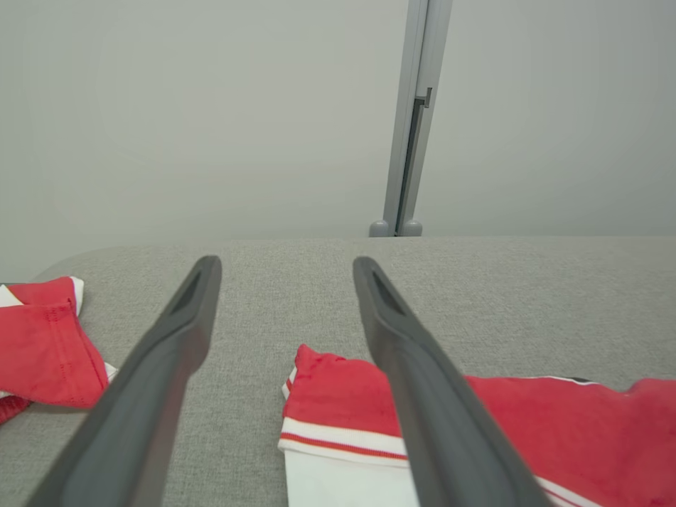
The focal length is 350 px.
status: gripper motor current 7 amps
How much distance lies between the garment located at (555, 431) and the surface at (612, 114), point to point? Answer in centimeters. about 71.4 centimetres
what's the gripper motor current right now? the gripper motor current is 7 amps.
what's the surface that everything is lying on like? it's a flat grey surface with a speckled, fabric-like look.
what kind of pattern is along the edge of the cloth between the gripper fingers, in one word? stripes
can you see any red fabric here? yes, there is
